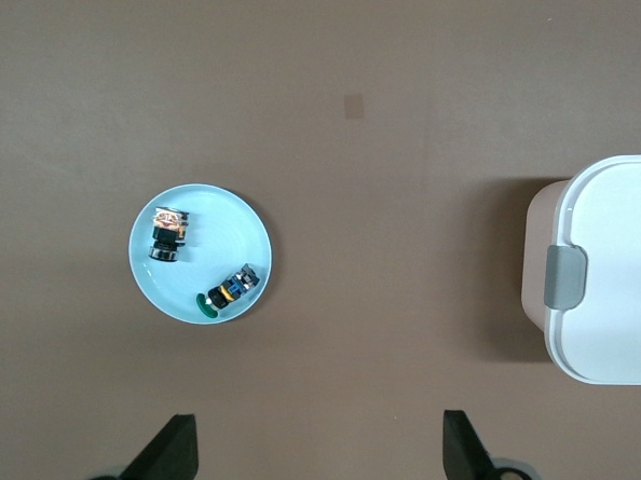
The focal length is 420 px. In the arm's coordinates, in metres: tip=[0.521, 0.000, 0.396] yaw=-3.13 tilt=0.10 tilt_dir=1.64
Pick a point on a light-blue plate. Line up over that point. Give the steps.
Light-blue plate: at (227, 240)
Going straight down, the gripper lands at: (339, 254)
Offset right in the picture: about -0.148 m
Offset up in the picture: about 0.023 m
Picture right, in the arm's axes = (cos(yaw), sin(yaw)) = (cos(-3.13), sin(-3.13)) = (-1.000, -0.012)
Picture up, in the arm's axes = (-sin(yaw), cos(yaw)) = (0.012, -1.000)
Move = offset right * picture right + offset up * picture up = -0.148 * (-1.000, -0.012) + 0.023 * (0.012, -1.000) = (0.148, -0.021) m
Goal = tip + move = (0.521, 0.000) + (0.148, -0.021) = (0.669, -0.021) m
Length of the move = sqrt(0.148^2 + (-0.021)^2) = 0.149 m
Lined up to begin with (within 0.02 m)? 0.149 >= 0.02, so no
